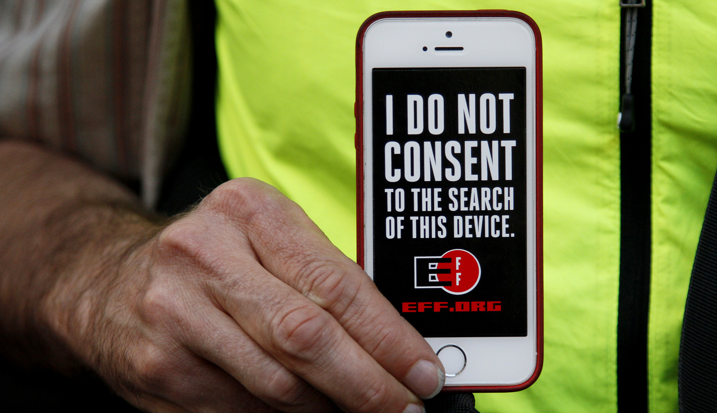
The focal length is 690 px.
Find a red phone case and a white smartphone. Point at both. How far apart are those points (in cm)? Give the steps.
Red phone case: at (537, 167), depth: about 23.1 cm
White smartphone: at (456, 185), depth: about 22.8 cm
Difference in the image plane: about 2.8 cm
Depth difference = 23.1 - 22.8 = 0.3 cm
Distance = sqrt(difference in the image plane^2 + depth difference^2) = sqrt(2.8^2 + 0.3^2) = 2.8 cm
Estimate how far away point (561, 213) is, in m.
0.28
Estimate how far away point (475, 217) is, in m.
0.23
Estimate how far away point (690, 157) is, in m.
0.27
